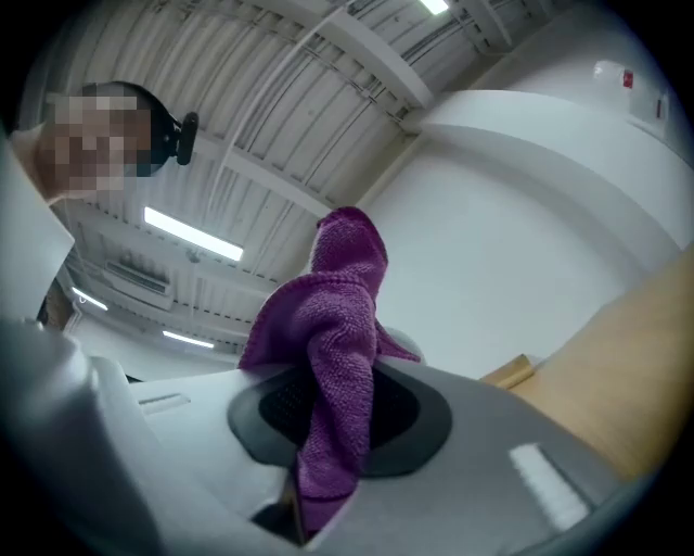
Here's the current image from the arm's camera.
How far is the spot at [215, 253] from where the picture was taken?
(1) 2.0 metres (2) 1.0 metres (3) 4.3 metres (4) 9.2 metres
1
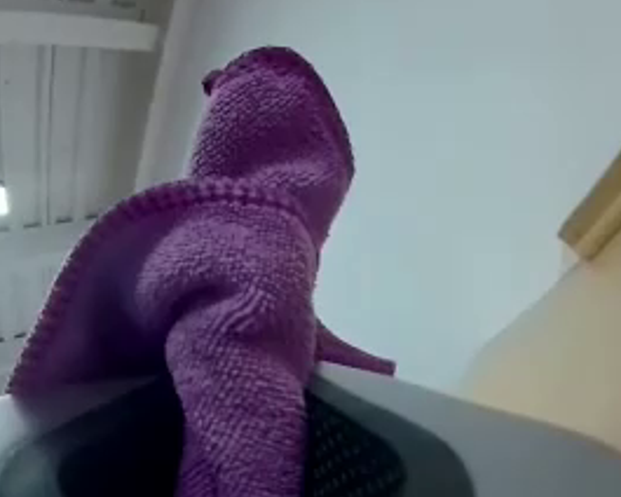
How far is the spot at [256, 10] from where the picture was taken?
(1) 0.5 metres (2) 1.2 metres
2
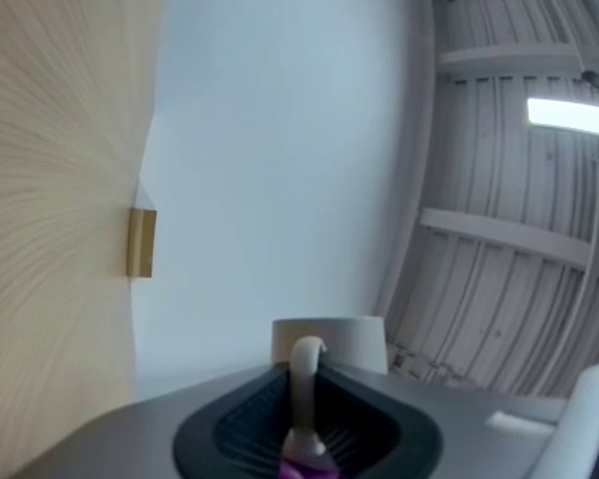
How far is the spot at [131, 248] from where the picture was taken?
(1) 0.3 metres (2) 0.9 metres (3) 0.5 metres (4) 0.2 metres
3
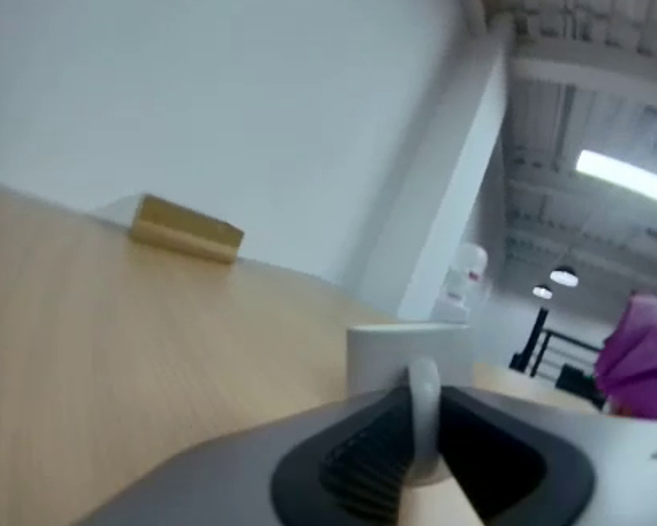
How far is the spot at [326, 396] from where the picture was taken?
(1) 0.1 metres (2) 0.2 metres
2
